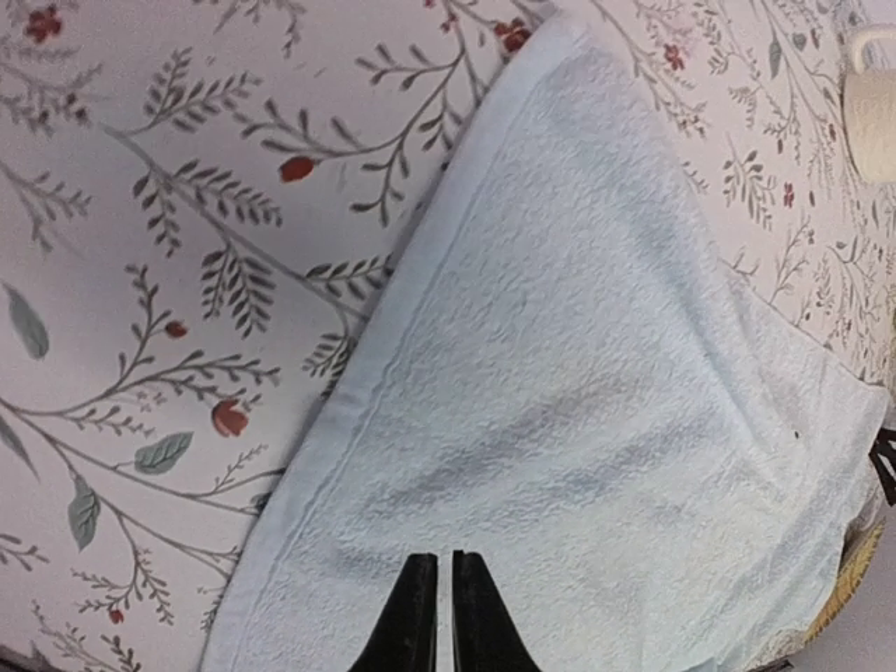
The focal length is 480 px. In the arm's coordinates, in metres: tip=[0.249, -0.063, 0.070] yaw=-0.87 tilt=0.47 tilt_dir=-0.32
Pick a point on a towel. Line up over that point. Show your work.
Towel: at (570, 402)
Spot straight below the gripper: (362, 443)
Gap right in the image ≈ 0.086 m
Gap up in the image ≈ 0.002 m
Image right, in the arm's axes = (cos(yaw), sin(yaw)) = (cos(-0.87), sin(-0.87)) = (0.645, -0.764)
Image up, in the arm's axes = (-sin(yaw), cos(yaw)) = (0.764, 0.645)
Move = gap right · image right + gap up · image up = 0.086 · (0.645, -0.764) + 0.002 · (0.764, 0.645) = (0.057, -0.064) m
New position = tip + move = (0.249, -0.063) + (0.057, -0.064) = (0.306, -0.127) m
Distance to move = √(0.057² + (-0.064)²) = 0.086 m
Lined up before moving (within 0.02 m)? 0.086 ≥ 0.02, so no
